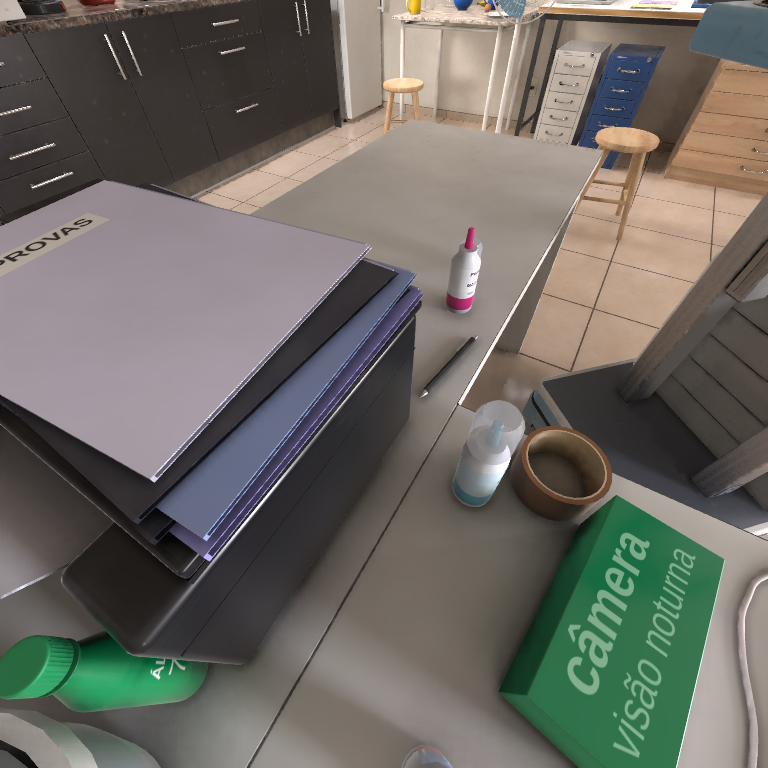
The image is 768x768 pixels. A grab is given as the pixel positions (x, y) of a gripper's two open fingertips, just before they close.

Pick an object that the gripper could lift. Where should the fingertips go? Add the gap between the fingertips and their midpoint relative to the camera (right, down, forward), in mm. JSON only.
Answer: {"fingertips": [[451, 253], [485, 252]], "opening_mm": 44, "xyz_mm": [110, -171, 472]}

